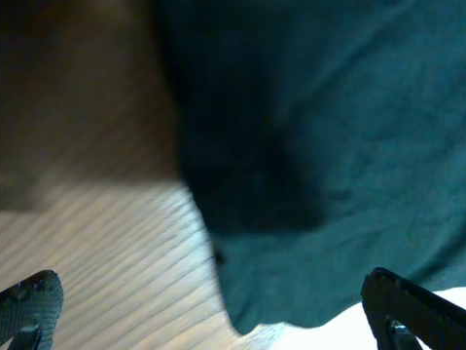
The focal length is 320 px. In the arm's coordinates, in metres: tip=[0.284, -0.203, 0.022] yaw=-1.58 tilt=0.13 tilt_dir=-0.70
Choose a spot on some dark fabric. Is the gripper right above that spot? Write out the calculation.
Dark fabric: pixel (350, 96)
Spot straight below the gripper: (205, 233)
Error right in the image ≈ 0.050 m
Error up in the image ≈ 0.052 m
Image right, in the arm's axes = (cos(yaw), sin(yaw)) = (cos(-1.58), sin(-1.58)) = (-0.009, -1.000)
Image up, in the arm's axes = (-sin(yaw), cos(yaw)) = (1.000, -0.009)
Move = error right · image right + error up · image up = 0.050 · (-0.009, -1.000) + 0.052 · (1.000, -0.009) = (0.052, -0.050) m
Target = tip + move = (0.284, -0.203) + (0.052, -0.050) = (0.336, -0.253) m
Length of the move = √(0.052² + (-0.050)²) = 0.072 m
Lined up (within 0.02 m)? 0.072 ≥ 0.02, so no
